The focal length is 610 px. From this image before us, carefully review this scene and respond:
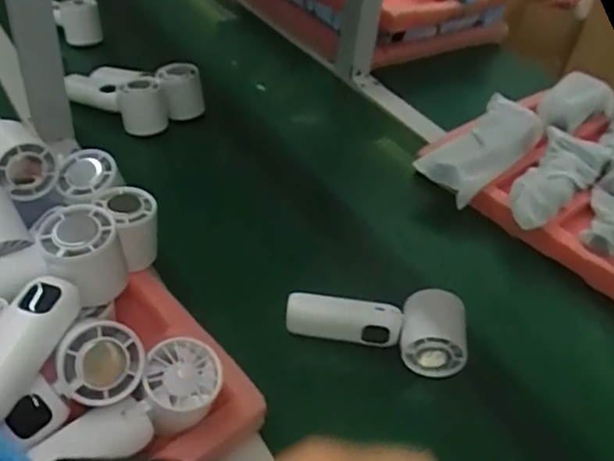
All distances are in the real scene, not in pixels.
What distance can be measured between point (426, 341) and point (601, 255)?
23.8cm

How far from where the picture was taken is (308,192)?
1.126 m

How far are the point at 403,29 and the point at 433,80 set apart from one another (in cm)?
11.9

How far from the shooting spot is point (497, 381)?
1.824 ft

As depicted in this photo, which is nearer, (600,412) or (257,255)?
(600,412)

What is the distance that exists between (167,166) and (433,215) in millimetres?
407

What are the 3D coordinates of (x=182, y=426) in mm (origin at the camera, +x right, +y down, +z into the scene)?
(-86, 135, 420)

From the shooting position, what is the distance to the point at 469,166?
2.182 feet

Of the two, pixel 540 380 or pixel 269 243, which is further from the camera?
pixel 269 243

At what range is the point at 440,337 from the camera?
0.504 meters

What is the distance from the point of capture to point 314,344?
547mm

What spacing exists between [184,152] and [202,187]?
166 millimetres

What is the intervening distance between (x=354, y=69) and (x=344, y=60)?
0.064 ft

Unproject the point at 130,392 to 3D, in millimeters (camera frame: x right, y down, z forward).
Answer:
(-117, 108, 404)

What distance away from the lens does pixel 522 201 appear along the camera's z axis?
62.8 centimetres

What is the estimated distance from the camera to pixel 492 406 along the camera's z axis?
21.32 inches

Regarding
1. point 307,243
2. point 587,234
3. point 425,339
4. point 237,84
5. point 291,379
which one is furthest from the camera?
point 307,243

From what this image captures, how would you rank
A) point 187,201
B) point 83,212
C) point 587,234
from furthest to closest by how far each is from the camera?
1. point 187,201
2. point 587,234
3. point 83,212

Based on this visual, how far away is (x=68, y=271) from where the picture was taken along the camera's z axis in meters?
0.415

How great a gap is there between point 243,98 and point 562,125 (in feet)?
1.570

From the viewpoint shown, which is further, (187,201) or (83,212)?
(187,201)

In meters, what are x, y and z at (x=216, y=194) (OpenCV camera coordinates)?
(-0.164, -0.064, 1.104)

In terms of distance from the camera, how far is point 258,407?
44.0 centimetres
